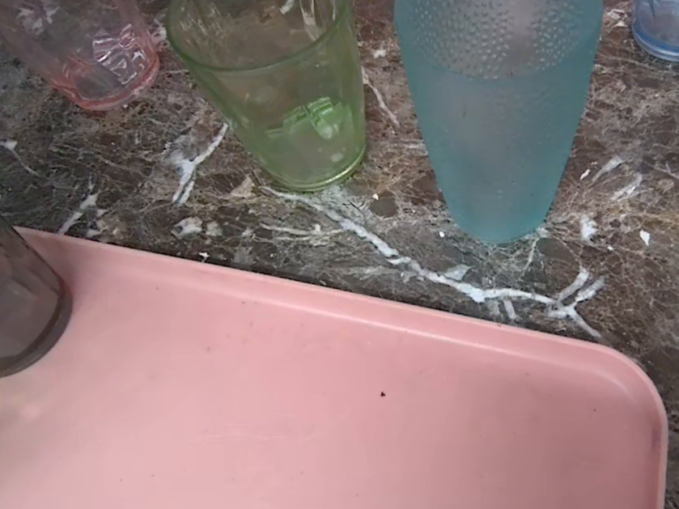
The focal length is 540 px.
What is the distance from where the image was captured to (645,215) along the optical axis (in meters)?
0.27

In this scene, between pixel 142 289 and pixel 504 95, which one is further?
pixel 142 289

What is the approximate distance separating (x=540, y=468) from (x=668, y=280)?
0.11 meters

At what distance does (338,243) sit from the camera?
0.31 m

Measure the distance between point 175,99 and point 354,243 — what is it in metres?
0.17

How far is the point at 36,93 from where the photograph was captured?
43.5 cm

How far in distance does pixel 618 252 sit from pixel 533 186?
67mm

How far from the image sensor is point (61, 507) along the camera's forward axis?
274mm

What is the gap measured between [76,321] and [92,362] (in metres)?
0.03

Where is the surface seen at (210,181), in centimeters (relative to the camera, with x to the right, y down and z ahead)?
(-7.1, -3.9, 35.8)

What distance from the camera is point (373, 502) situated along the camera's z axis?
234 millimetres

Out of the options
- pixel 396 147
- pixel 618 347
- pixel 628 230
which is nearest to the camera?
pixel 618 347

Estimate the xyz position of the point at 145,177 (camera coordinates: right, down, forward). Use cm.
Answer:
(-11.0, -4.1, 37.2)

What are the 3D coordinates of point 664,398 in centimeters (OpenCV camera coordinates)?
(14.9, 6.2, 22.1)

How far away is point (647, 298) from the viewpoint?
0.25 meters

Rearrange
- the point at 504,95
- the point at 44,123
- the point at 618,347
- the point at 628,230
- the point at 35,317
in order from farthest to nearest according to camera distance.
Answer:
the point at 44,123 > the point at 35,317 > the point at 628,230 > the point at 618,347 > the point at 504,95

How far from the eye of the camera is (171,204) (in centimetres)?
35.5

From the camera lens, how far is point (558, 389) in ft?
0.77

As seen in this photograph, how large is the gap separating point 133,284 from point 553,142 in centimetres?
23.1

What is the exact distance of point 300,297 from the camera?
11.47 inches

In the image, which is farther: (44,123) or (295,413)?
(44,123)

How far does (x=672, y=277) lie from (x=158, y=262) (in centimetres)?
26.9

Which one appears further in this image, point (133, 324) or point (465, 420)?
point (133, 324)
